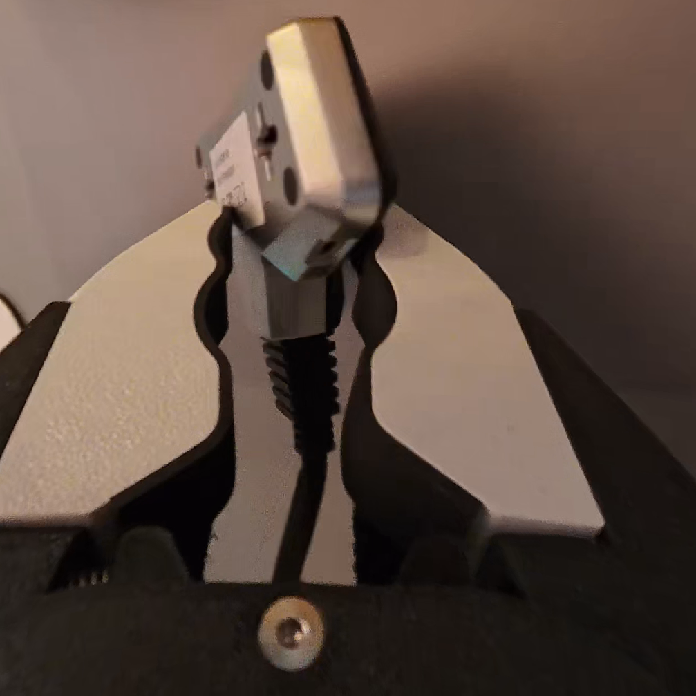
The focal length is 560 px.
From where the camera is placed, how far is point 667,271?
5.43 inches

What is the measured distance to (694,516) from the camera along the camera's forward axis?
0.237 feet

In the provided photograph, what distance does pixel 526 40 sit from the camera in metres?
0.127

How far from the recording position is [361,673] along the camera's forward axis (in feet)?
0.176

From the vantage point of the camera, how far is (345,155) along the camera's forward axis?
8.9 centimetres

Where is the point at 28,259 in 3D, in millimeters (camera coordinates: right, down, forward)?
(-152, -45, 247)

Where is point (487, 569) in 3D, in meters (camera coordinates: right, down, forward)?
(0.015, 0.024, 0.072)

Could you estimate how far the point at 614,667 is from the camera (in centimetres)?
5.6

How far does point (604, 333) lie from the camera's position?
15.1 cm

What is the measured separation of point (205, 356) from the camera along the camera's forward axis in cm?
8.3

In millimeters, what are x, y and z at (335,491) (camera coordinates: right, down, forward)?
(-6, 47, 215)

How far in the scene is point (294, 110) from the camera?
89 millimetres
